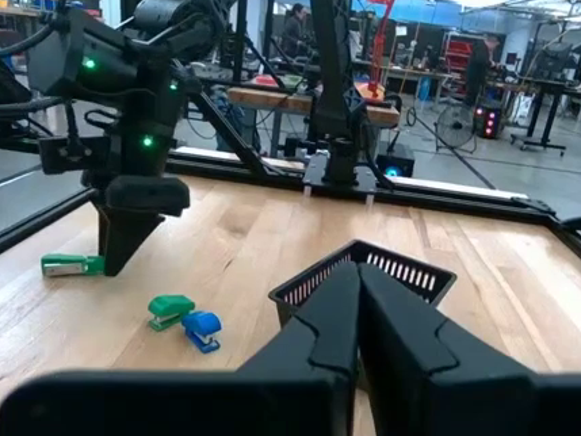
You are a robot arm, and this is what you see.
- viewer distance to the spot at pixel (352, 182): 755 millimeters.
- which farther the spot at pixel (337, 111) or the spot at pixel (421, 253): The spot at pixel (337, 111).
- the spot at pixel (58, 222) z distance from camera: 556 millimeters.
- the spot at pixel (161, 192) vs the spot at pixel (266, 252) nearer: The spot at pixel (161, 192).
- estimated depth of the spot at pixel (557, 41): 4157 millimeters.
